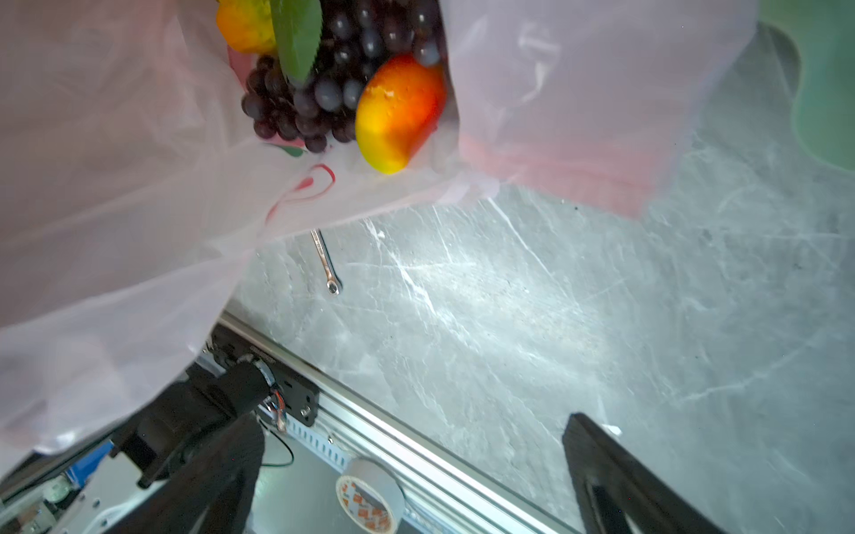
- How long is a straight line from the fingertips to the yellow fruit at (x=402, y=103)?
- I'd put it at 6.7 inches.
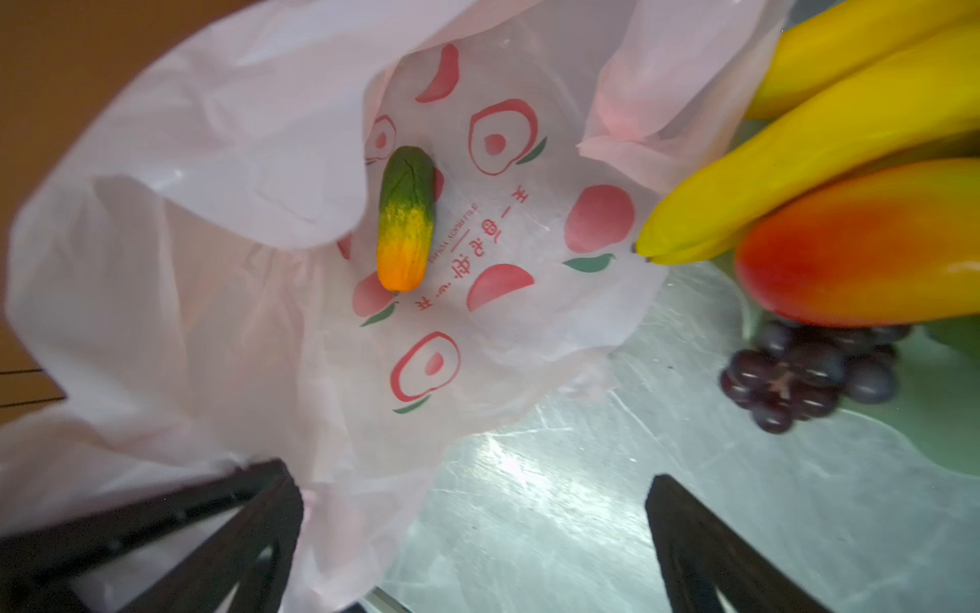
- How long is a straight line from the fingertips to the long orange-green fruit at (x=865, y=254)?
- I'd put it at 5.8 inches.
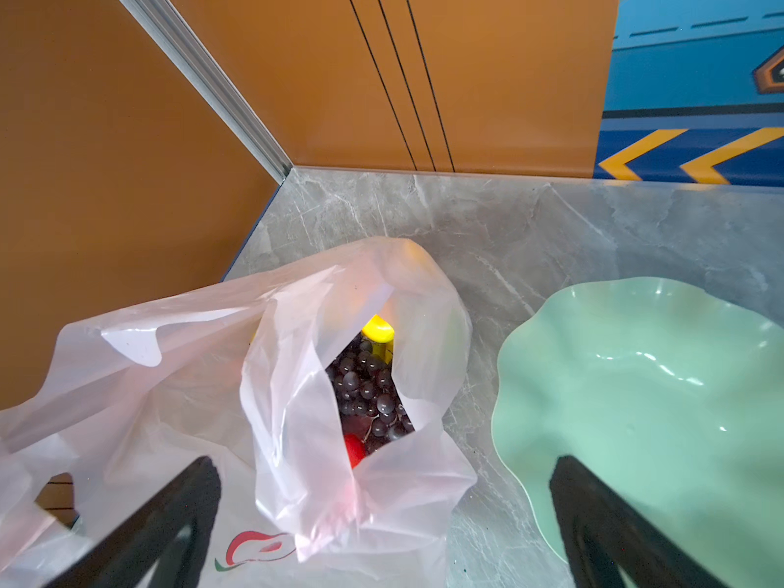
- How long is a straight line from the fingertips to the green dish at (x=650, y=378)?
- I'd put it at 12.7 inches.
